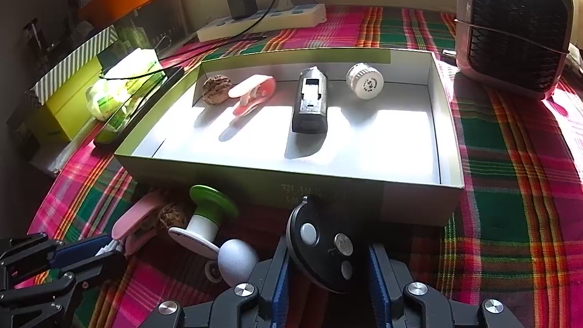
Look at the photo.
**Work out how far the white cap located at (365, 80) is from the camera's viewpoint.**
That's 0.195 metres.

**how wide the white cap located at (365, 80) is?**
My estimate is 0.031 metres.

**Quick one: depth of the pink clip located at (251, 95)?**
0.211 metres or so.

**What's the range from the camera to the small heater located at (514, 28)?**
About 0.153 metres.

